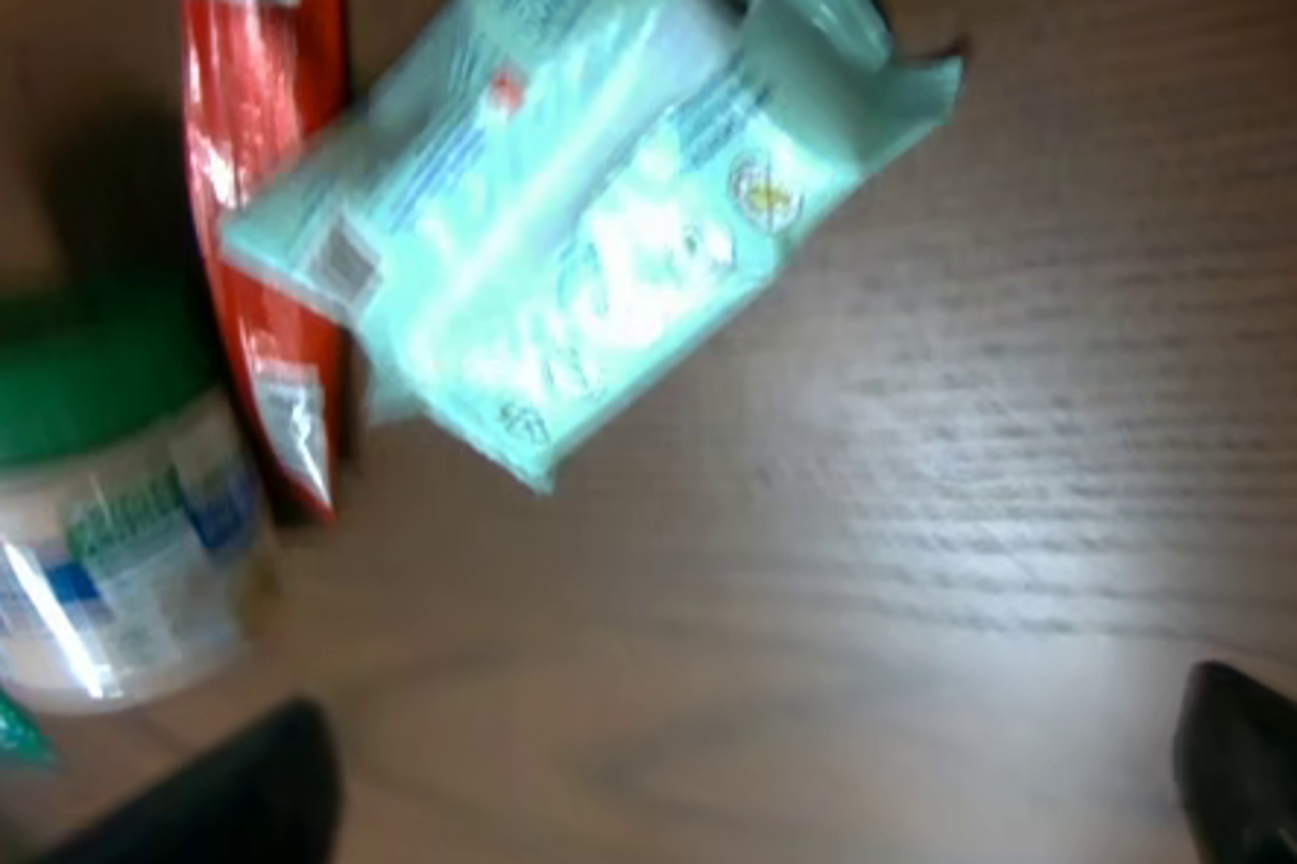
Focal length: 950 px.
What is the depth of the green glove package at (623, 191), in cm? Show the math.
Actual span: about 6.6 cm
Endpoints: (449, 9), (737, 309)
Span in pixels = sqrt((737 - 449)^2 + (309 - 9)^2) = 416 px
Distance from the camera = focal length * actual span / span in pixels = 950 * 6.6 / 416 = 15.1 cm
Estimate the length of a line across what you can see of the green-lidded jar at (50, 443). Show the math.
Actual span: about 9.2 cm
Endpoints: (3, 299), (134, 700)
Span in pixels = sqrt((134 - 3)^2 + (700 - 299)^2) = 422 px
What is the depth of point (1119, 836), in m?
0.216
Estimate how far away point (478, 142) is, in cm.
15.1
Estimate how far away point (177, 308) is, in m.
0.205
